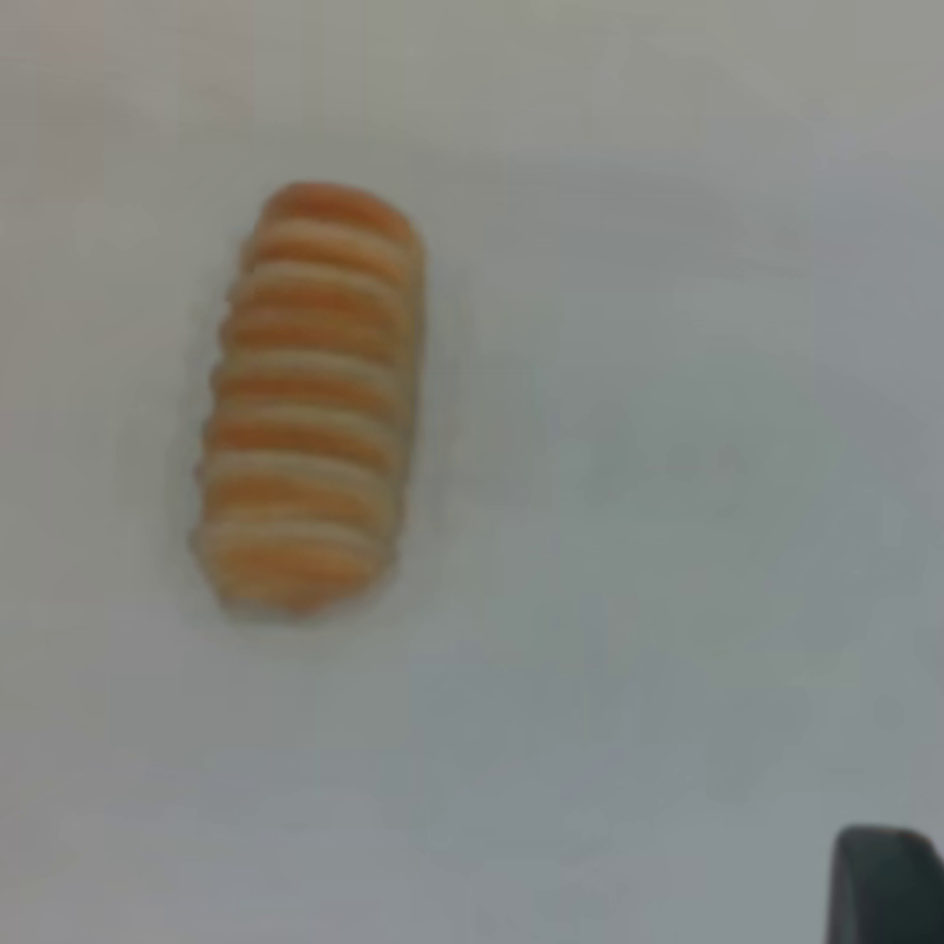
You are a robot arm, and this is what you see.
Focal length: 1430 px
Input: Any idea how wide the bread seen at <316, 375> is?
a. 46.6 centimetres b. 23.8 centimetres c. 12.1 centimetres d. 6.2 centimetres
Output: d. 6.2 centimetres
